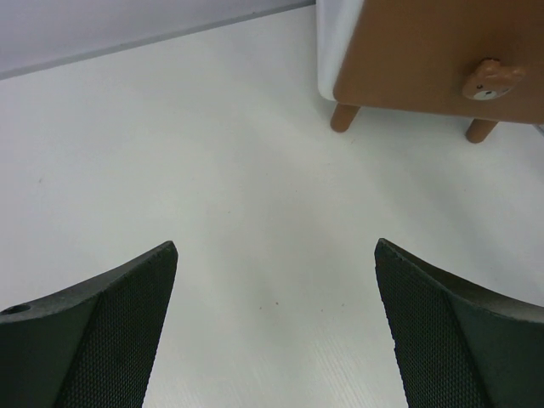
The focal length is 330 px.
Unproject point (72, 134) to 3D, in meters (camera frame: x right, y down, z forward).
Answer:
(-0.302, -0.104, 0.489)

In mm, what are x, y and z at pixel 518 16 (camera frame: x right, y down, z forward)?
(234, -183, 320)

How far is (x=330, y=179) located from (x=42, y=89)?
472 mm

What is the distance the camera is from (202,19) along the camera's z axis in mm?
617

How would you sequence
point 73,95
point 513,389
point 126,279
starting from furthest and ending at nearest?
1. point 73,95
2. point 126,279
3. point 513,389

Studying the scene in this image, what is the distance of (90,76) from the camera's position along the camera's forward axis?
0.540m

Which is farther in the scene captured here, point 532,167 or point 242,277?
point 532,167

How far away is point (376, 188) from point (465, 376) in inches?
17.48

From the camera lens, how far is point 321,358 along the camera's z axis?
39.2cm

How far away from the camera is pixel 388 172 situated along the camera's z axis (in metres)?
0.518

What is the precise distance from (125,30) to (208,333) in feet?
1.699

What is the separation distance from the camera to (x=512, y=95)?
0.414 meters

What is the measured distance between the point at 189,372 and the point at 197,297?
0.271ft

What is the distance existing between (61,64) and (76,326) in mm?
623

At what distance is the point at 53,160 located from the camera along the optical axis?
0.467 m

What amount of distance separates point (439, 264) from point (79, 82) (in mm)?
618

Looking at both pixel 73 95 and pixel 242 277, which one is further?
pixel 73 95

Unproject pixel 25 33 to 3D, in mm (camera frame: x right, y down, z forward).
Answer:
(-383, -261, 502)

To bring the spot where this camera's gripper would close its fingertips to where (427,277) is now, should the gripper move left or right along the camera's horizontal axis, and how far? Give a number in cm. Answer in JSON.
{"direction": "right", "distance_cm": 4.6}

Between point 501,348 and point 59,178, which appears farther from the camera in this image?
point 59,178

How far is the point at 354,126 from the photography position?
553 mm

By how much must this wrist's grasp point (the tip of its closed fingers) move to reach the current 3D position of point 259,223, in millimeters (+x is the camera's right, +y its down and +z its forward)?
(-22, 6, 309)

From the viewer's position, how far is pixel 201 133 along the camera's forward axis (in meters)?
0.514

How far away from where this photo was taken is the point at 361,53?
373 millimetres

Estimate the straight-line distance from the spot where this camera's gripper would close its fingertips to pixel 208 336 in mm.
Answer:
286

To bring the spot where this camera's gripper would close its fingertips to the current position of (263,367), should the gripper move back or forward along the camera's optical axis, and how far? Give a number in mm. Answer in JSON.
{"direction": "forward", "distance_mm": 231}

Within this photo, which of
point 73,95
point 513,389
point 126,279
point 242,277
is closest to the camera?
point 513,389
